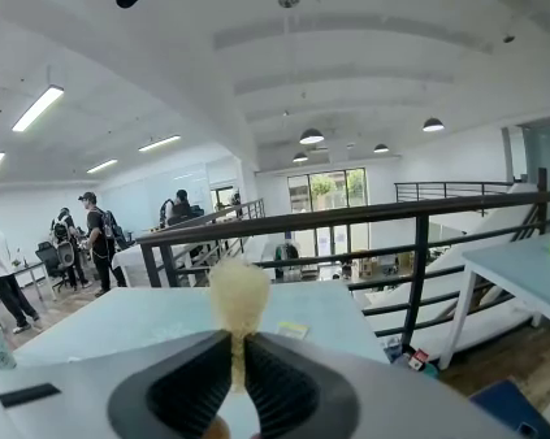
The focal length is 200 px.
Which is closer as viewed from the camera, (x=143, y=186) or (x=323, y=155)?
(x=143, y=186)

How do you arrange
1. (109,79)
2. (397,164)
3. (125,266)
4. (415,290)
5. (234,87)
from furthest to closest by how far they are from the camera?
(397,164) → (234,87) → (109,79) → (125,266) → (415,290)

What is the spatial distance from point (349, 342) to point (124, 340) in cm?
65.8

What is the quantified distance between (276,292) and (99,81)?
3.854m

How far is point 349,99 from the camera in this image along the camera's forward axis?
464.8 cm

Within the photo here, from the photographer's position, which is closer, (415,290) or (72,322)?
(72,322)

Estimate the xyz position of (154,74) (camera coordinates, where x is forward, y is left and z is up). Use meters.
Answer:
(1.085, 0.816, 1.076)

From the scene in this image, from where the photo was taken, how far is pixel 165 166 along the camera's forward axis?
474.1 centimetres

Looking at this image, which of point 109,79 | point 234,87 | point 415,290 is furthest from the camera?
point 234,87

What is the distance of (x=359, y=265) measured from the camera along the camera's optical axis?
6645 mm

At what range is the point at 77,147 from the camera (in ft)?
10.848

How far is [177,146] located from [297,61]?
136.01 inches

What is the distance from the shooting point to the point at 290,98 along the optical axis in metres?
4.340

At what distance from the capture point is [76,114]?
235.1 centimetres

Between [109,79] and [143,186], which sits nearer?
[109,79]

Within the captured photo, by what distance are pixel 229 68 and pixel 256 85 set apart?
0.780 meters

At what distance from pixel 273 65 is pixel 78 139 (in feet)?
14.930

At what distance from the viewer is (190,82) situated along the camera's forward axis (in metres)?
1.694

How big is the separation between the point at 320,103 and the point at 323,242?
4.740 m

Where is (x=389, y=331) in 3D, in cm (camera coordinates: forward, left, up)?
(98.1, -68.6, -62.8)

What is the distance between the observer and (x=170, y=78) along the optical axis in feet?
4.248

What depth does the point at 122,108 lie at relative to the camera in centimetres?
291.8

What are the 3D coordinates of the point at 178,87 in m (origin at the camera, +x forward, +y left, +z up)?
(1.435, 0.793, 1.185)
